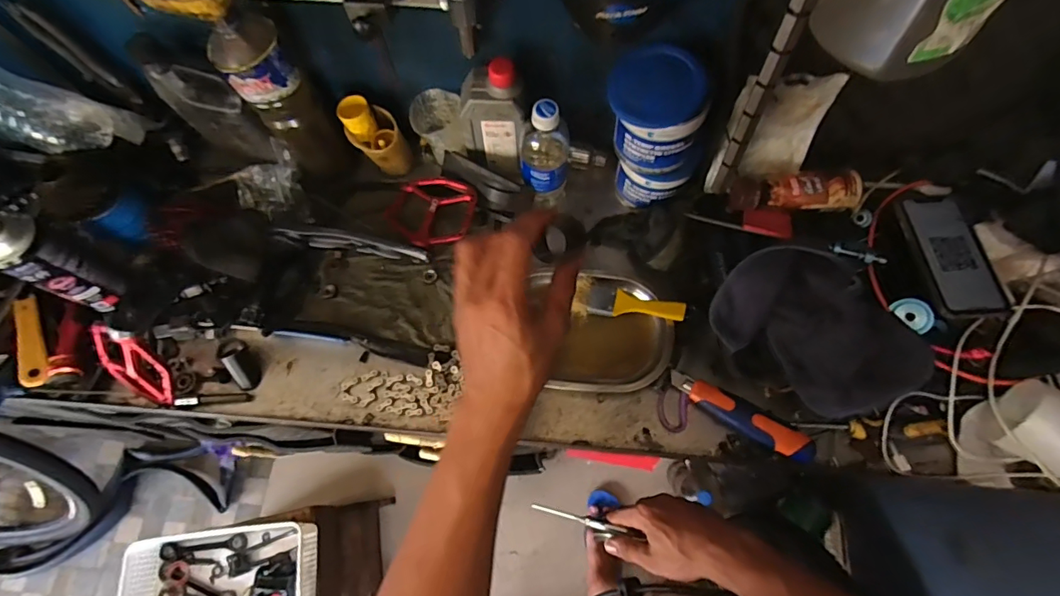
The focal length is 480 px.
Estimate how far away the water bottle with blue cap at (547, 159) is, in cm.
61.7
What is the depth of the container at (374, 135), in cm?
64.8
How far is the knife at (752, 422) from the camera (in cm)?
54.8
